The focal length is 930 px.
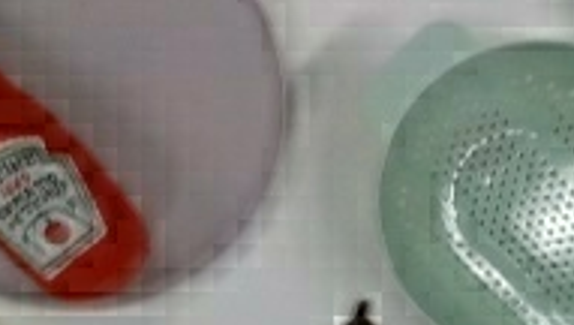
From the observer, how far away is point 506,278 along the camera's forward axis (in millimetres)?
532

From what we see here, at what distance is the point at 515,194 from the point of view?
1.755ft

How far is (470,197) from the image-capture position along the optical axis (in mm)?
536

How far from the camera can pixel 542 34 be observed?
1.871 feet

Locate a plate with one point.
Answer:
(166, 61)

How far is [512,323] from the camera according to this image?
529 millimetres

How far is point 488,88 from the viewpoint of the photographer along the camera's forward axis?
52.7 cm

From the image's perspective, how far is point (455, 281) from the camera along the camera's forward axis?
53.2cm

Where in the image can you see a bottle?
[7,176]
